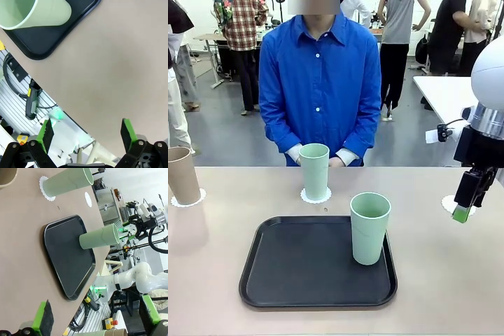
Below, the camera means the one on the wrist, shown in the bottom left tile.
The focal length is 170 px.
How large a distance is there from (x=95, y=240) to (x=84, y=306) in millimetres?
445

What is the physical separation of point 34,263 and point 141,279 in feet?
2.309

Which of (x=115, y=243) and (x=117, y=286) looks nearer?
(x=115, y=243)

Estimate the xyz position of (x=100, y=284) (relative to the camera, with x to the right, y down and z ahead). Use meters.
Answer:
(0.106, 0.214, 1.071)

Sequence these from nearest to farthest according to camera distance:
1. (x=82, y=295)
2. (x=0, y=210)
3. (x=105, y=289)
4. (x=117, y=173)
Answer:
(x=0, y=210) < (x=82, y=295) < (x=105, y=289) < (x=117, y=173)

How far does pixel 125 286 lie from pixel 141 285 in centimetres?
12.2

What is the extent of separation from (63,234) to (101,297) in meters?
0.643

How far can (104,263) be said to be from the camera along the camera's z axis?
1.756 m

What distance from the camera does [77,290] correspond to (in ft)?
1.926

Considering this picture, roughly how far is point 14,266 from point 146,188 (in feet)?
9.913

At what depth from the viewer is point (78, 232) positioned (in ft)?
2.327

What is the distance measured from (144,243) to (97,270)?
1.887m

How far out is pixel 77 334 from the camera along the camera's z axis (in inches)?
29.99

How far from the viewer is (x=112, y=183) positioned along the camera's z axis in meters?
2.867

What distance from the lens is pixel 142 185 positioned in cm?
276.4

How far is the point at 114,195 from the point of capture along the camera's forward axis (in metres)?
2.115

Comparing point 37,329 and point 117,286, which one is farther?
point 117,286

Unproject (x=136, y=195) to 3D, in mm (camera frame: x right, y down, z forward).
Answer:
(985, -1064, 2900)

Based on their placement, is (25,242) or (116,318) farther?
(116,318)

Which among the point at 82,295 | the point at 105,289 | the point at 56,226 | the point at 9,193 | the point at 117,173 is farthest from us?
the point at 117,173

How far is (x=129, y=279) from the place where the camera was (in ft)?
3.333

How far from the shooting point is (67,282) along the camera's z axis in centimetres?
54.0

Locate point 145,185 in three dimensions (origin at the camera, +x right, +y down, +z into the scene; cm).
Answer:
(112.3, -124.7, 275.2)
